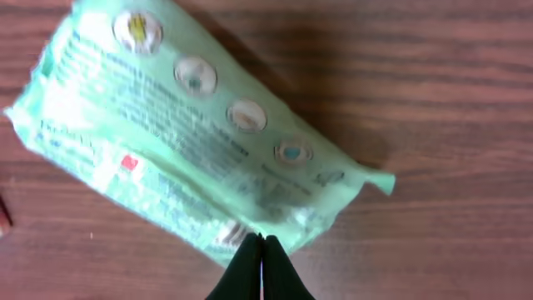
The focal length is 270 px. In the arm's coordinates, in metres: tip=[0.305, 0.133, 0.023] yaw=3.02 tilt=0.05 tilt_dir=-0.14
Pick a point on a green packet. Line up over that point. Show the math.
Green packet: pixel (193, 165)
Where the gripper would land: (265, 227)
Offset right in the picture: about -0.024 m
Offset up in the picture: about 0.027 m
Picture right, in the arm's axes = (cos(yaw), sin(yaw)) = (cos(3.02), sin(3.02)) = (-0.993, 0.121)
Picture up, in the arm's axes = (-sin(yaw), cos(yaw)) = (-0.121, -0.993)
Move = offset right * picture right + offset up * picture up = -0.024 * (-0.993, 0.121) + 0.027 * (-0.121, -0.993) = (0.021, -0.030) m
New position = tip + move = (0.305, 0.133) + (0.021, -0.030) = (0.326, 0.103) m
Length of the move = sqrt(0.021^2 + (-0.030)^2) = 0.037 m
Lined up to begin with (within 0.02 m)? 0.037 >= 0.02, so no
